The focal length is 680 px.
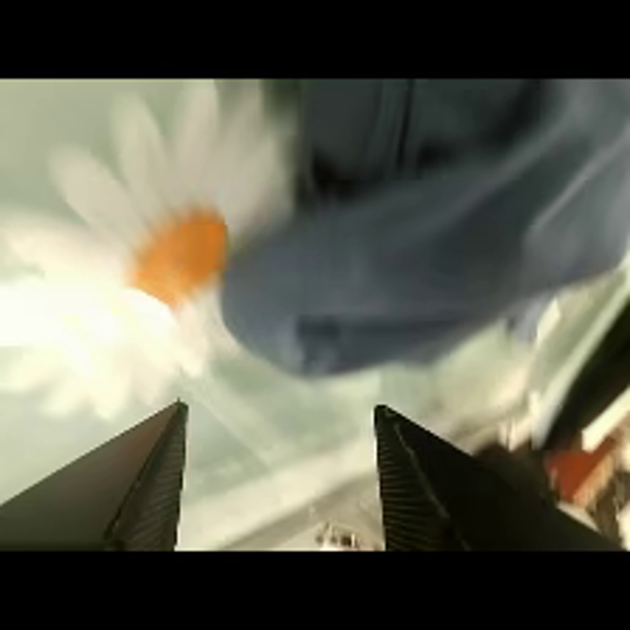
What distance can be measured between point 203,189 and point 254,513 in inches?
8.42

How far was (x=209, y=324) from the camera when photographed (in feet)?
0.791

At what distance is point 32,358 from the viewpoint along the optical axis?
186 mm

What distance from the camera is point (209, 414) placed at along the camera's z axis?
10.69 inches

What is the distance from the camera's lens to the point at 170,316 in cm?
22.3

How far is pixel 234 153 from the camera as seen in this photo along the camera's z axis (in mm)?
203

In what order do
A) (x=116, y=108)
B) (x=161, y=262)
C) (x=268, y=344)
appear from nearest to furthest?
(x=116, y=108)
(x=161, y=262)
(x=268, y=344)

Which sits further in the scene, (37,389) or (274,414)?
(274,414)

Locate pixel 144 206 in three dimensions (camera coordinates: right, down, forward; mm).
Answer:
(-41, -33, 187)

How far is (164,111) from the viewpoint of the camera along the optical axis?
6.90 inches

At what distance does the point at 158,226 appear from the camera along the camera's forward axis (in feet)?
0.641

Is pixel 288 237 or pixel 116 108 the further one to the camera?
pixel 288 237

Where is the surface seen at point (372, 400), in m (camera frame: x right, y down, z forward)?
(0.046, 0.044, 0.396)

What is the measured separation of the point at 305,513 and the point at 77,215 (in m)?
0.295

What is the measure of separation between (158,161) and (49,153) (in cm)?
3.2

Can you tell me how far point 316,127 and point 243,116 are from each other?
0.95 inches

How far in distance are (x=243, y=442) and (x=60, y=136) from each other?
7.12 inches

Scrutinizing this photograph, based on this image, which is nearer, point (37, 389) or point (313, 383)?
point (37, 389)

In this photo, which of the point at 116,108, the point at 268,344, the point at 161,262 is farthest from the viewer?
the point at 268,344

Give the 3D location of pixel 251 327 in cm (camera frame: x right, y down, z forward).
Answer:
(-1.6, 0.1, 25.1)

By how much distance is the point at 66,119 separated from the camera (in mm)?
156

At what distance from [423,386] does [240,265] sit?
25.2 cm

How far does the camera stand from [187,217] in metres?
0.203
